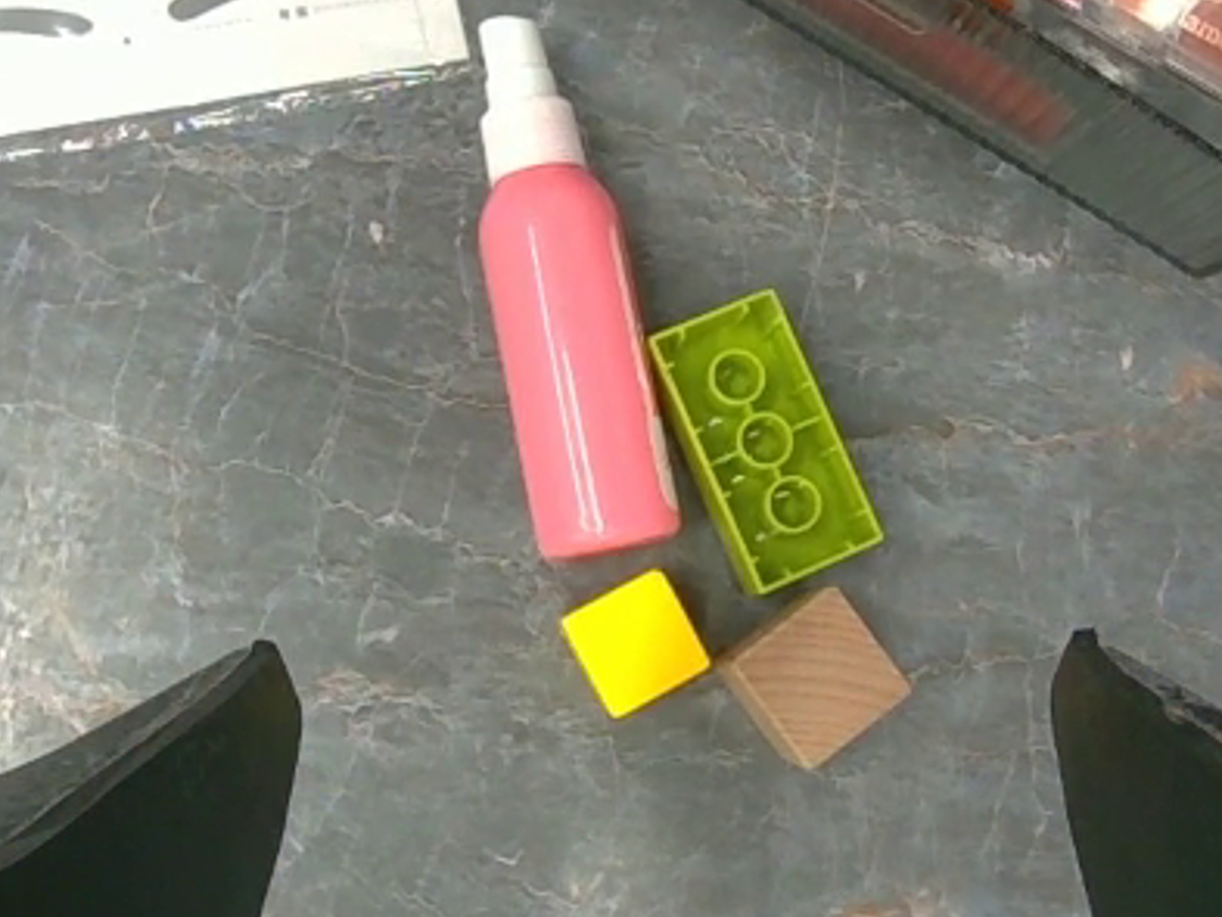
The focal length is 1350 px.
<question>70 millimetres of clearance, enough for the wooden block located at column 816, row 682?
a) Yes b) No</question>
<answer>a)</answer>
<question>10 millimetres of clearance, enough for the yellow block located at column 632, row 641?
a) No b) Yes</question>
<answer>a)</answer>
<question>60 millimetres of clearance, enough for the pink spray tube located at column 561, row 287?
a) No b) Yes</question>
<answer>b)</answer>
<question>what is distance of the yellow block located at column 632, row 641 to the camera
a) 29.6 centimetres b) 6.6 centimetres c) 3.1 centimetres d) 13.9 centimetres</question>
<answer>a)</answer>
